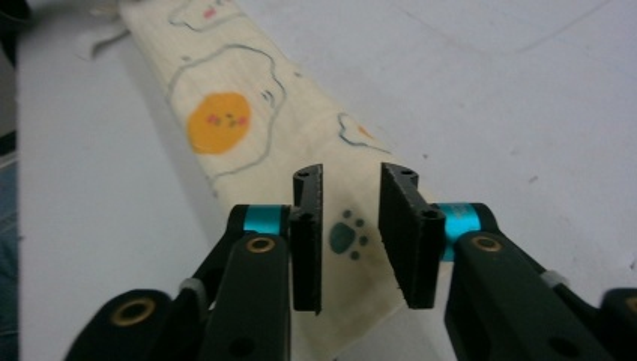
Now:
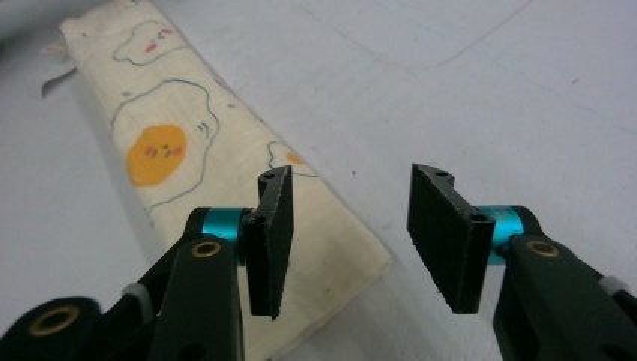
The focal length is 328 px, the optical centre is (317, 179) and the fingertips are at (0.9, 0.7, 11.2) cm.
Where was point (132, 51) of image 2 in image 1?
[190, 16]
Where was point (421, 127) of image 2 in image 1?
[500, 114]
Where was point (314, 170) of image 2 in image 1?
[386, 147]
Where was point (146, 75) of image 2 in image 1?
[206, 41]
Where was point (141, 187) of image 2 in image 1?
[204, 155]
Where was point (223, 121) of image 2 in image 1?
[289, 89]
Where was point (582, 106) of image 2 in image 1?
out of view
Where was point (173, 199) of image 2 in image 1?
[238, 170]
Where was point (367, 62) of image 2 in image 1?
[438, 44]
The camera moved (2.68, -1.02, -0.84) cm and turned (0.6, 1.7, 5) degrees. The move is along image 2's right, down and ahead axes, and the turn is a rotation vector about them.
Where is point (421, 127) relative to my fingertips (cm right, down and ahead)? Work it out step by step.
Match in image 1: (500, 114)
Lens distortion: small
Without the rotation = (500, 114) rotated by (-0.6, -1.7, -5) degrees = (481, 104)
Shift in x = 481 - 421 = 60 px
Pixels from centre = 481 - 317 = 164 px
Depth = (focal length * move right - pixels from centre * move ahead) / shift = (328 * 2.68 - 164 * (-0.84)) / 60 = (879.04 - (-137.76)) / 60 = 1016.8 / 60 = 16.9 cm
Right of the camera = (x - centre x) * depth / focal length = (421 - 317) * 16.9 / 328 = 5.4 cm
Down from the camera = (y - centre y) * depth / focal length = (127 - 179) * 16.9 / 328 = -2.7 cm
From the fingertips = (right, down, depth) - fingertips = (5.4, -2.7, 16.9) - (0.9, 0.7, 11.2) = (4.5, -3.4, 5.7) cm
Between the fingers? no
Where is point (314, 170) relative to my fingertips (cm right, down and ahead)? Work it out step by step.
Match in image 1: (386, 147)
Lens distortion: small
Without the rotation = (386, 147) rotated by (-0.6, -1.7, -5) degrees = (373, 145)
Shift in x = 373 - 314 = 59 px
Pixels from centre = 373 - 317 = 56 px
Depth = (focal length * move right - pixels from centre * move ahead) / shift = (328 * 2.68 - 56 * (-0.84)) / 59 = (879.04 - (-47.04)) / 59 = 926.08 / 59 = 15.7 cm
Right of the camera = (x - centre x) * depth / focal length = (314 - 317) * 15.7 / 328 = -0.1 cm
Down from the camera = (y - centre y) * depth / focal length = (170 - 179) * 15.7 / 328 = -0.4 cm
From the fingertips = (right, down, depth) - fingertips = (-0.1, -0.4, 15.7) - (0.9, 0.7, 11.2) = (-1.0, -1.1, 4.5) cm
Between the fingers? no
